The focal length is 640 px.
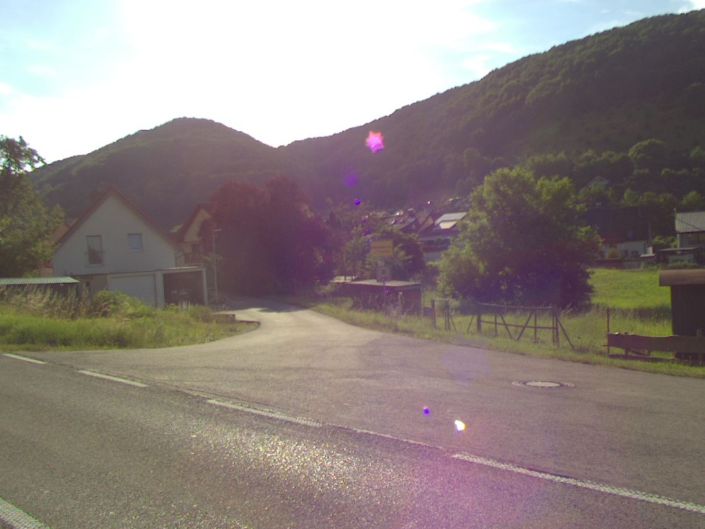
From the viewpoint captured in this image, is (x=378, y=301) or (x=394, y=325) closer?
(x=394, y=325)

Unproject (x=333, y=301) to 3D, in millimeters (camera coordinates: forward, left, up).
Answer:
(46591, 1303, -2628)

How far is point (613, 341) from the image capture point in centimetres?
1741

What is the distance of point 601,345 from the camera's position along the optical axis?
1632 centimetres

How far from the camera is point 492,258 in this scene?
37401 mm

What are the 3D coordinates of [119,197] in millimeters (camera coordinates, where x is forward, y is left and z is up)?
(46753, 16729, 4718)

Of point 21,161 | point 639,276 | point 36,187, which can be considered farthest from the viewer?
point 639,276

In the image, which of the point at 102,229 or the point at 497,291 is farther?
the point at 102,229

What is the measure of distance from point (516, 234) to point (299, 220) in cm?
1981

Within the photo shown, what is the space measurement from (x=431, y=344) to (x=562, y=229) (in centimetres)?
2483

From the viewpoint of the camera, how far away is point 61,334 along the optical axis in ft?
46.0

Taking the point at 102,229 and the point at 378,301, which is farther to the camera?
the point at 102,229

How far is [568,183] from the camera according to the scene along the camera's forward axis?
131ft

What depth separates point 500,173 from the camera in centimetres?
4013

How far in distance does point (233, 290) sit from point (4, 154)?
32.9 metres

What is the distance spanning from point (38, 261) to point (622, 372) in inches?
1231

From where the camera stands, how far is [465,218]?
41.5 metres

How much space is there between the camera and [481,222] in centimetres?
4142

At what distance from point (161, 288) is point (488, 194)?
20800 mm

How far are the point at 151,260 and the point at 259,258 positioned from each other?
8015 millimetres

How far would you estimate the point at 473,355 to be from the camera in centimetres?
1239

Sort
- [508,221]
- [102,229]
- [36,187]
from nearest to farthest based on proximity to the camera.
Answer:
[36,187]
[508,221]
[102,229]

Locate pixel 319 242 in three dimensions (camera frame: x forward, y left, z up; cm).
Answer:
(5288, 269, 176)
